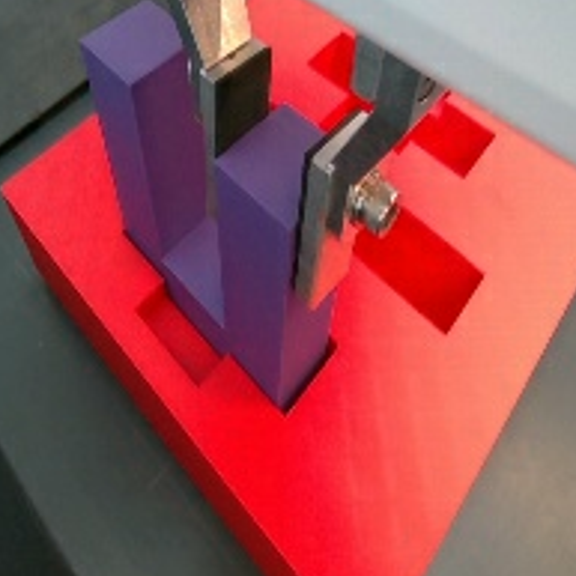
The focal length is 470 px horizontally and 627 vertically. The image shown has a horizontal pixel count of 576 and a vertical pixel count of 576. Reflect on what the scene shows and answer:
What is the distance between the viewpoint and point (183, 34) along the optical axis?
0.13 m

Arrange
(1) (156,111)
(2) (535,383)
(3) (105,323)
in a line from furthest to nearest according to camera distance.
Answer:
(2) (535,383), (3) (105,323), (1) (156,111)

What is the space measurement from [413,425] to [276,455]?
0.05 metres

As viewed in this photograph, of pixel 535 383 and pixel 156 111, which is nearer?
pixel 156 111

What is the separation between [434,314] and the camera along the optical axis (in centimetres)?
25.4

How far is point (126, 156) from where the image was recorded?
184 mm

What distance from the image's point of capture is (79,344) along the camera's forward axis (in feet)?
0.81

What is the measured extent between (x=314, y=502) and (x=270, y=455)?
0.02 metres

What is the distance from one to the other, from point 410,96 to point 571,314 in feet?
0.75

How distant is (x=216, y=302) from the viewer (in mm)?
197

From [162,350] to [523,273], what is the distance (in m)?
0.16

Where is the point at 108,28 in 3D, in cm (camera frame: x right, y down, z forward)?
(-6.6, -7.2, 17.0)

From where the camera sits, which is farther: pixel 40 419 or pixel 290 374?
pixel 40 419

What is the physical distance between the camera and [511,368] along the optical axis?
197 mm

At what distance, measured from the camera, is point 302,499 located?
6.54 inches

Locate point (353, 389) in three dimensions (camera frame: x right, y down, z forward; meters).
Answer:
(0.026, 0.030, 0.188)

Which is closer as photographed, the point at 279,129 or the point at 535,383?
the point at 279,129

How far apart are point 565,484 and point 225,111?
0.21 m

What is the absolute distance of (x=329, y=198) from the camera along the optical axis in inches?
4.54

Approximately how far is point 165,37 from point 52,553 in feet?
0.56

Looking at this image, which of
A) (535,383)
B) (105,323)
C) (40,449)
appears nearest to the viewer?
(105,323)

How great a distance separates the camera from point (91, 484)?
0.21m

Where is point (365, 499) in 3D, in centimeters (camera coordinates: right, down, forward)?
(2.8, 5.7, 16.8)
